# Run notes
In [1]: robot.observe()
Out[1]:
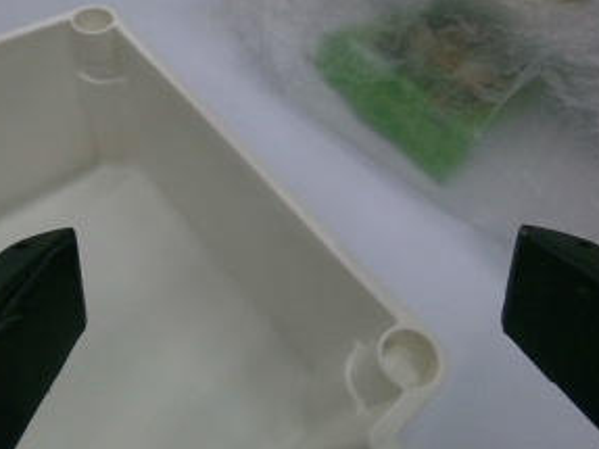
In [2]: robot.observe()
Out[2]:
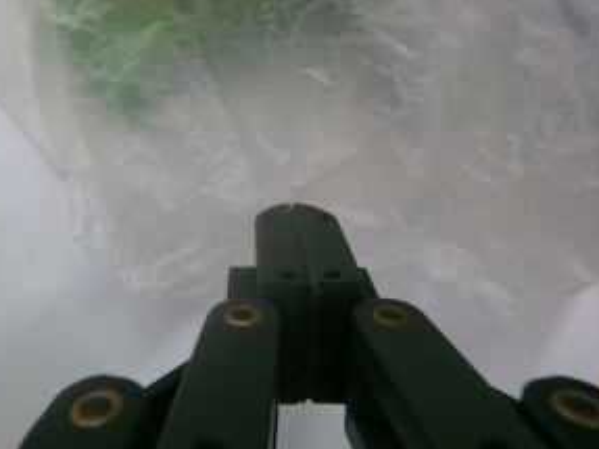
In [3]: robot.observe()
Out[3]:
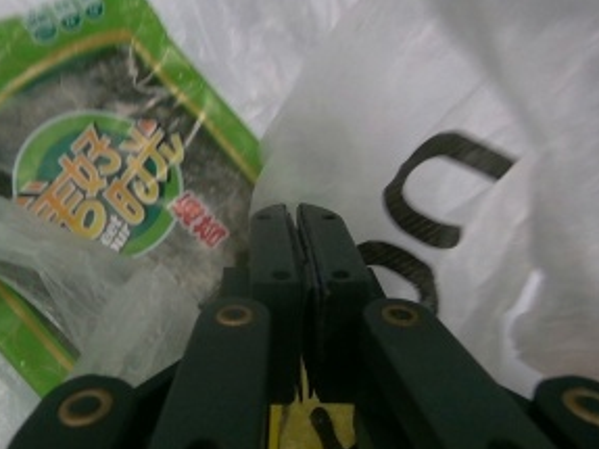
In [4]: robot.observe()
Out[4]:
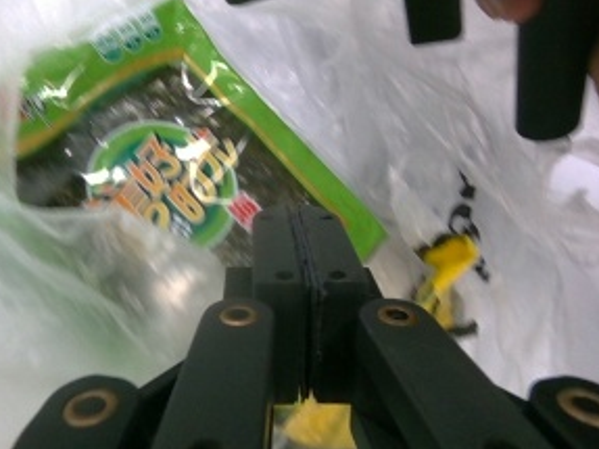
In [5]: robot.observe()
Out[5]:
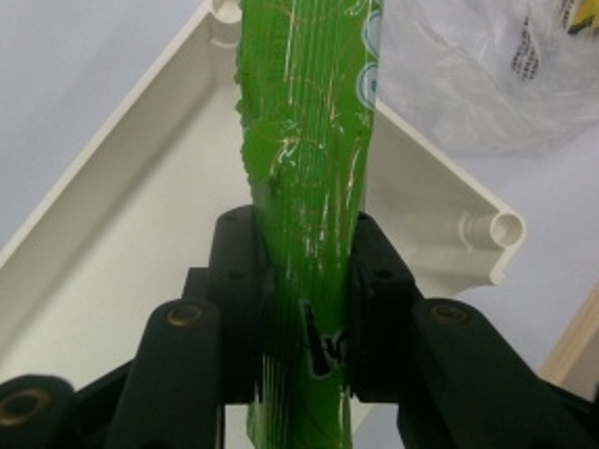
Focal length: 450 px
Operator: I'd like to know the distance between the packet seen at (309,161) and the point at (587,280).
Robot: 32.6 centimetres
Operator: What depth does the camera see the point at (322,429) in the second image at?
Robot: 14.0 centimetres
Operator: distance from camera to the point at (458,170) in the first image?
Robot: 27.1 centimetres
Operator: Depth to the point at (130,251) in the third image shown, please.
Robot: 13.0 centimetres
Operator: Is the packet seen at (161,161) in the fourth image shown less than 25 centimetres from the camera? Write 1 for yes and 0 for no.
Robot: 1
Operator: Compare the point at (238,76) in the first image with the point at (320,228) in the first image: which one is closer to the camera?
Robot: the point at (320,228) in the first image
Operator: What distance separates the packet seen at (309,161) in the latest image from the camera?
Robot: 8.7 centimetres
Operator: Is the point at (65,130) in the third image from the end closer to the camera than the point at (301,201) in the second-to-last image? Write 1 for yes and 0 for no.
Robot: 1
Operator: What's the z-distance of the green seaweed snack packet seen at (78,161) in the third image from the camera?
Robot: 13.3 centimetres
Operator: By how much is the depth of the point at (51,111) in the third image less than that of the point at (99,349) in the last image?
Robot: 14.0 centimetres
